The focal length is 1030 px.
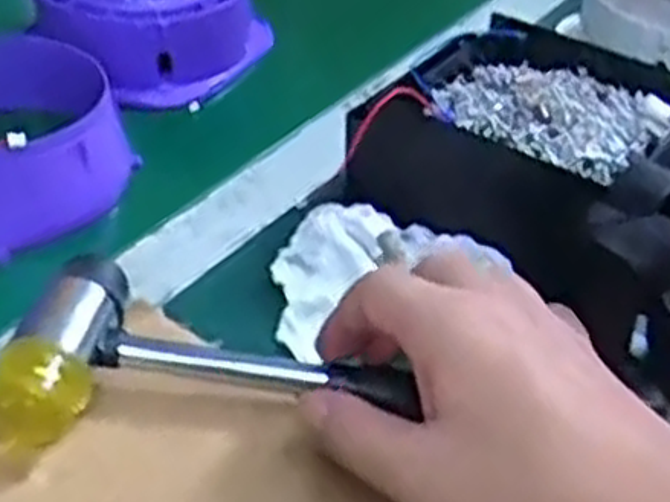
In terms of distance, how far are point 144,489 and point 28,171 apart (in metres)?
0.181

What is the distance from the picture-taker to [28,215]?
1.603 feet

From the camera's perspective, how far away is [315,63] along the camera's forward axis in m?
1.249

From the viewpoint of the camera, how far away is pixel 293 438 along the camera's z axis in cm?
38.6

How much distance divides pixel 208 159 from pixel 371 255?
89.2cm

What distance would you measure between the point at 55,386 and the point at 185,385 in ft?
0.178

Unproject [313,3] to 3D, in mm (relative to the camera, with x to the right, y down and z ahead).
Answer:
(-26, -294, 1217)

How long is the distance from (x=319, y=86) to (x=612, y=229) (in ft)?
2.951

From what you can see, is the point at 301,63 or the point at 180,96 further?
the point at 301,63

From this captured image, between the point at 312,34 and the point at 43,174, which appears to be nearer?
the point at 43,174

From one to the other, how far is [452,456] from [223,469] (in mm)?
100

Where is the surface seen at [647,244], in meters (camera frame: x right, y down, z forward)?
(0.117, -0.002, 0.383)

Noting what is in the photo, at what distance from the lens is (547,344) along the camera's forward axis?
1.095ft

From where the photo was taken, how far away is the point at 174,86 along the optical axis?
1.992ft

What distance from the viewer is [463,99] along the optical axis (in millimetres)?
490

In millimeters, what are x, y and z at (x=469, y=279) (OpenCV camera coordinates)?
(47, 10, 357)

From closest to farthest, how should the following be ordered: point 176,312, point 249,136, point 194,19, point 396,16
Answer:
1. point 176,312
2. point 194,19
3. point 396,16
4. point 249,136

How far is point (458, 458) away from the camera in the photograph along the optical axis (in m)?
0.314

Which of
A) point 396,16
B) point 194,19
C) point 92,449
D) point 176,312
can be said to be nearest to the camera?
point 92,449

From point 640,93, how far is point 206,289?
0.778ft

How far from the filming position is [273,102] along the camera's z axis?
1.287 metres

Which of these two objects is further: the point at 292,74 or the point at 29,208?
the point at 292,74

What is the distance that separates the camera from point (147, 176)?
51.65 inches
